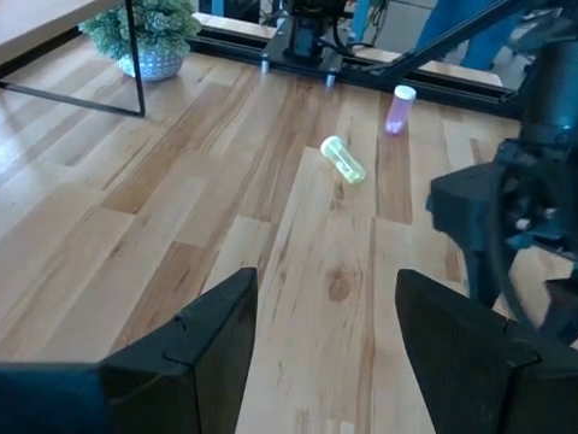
distance camera to the spot at pixel x=325, y=397 (inches)	10
camera depth of the spot at pixel x=367, y=317 (inches)	12
range the spot at pixel x=523, y=224 to the spot at pixel x=270, y=72 (inches)	20
the spot at pixel x=523, y=224 depth (inches)	9
the spot at pixel x=163, y=56 camera distance (inches)	20
the spot at pixel x=258, y=144 minus the spot at pixel x=5, y=396 depth (inches)	17
camera-to-spot at pixel x=270, y=72 distance (inches)	25
